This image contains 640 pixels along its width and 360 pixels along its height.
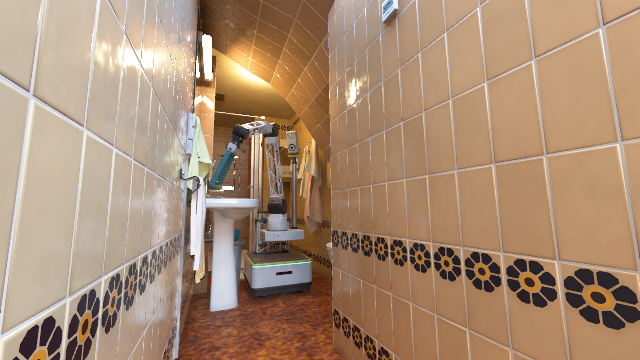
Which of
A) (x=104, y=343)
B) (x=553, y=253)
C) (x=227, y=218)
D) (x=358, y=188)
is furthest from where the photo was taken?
(x=227, y=218)

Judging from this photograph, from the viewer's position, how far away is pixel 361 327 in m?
1.080

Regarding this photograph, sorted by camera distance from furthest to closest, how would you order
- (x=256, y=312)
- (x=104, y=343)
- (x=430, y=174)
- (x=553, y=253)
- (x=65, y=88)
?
(x=256, y=312), (x=430, y=174), (x=553, y=253), (x=104, y=343), (x=65, y=88)

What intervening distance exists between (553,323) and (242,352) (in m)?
1.286

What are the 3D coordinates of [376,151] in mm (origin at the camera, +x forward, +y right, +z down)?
(1025, 227, -115)

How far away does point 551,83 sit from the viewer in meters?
0.492

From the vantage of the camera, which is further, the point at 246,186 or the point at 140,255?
the point at 246,186

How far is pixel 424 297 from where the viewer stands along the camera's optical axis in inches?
30.18

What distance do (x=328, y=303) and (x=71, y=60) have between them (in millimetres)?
1986

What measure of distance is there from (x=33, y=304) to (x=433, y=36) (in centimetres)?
97.9

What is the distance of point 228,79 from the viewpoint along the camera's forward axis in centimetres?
291.9

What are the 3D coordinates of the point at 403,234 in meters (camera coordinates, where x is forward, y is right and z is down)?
(0.861, 0.282, 0.184)

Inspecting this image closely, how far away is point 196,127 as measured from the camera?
4.936 feet

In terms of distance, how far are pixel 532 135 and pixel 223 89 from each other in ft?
10.723

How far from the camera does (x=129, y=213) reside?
491 mm

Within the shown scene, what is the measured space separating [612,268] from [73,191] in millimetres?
774

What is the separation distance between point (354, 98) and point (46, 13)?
42.59 inches

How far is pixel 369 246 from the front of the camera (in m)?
1.047

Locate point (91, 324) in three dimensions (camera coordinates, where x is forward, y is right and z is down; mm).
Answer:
(350, -314, 199)

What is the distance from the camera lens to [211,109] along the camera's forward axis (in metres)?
2.402

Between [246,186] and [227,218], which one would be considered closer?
[227,218]

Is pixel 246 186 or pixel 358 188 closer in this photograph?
pixel 358 188

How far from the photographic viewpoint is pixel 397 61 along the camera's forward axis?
92.3 cm
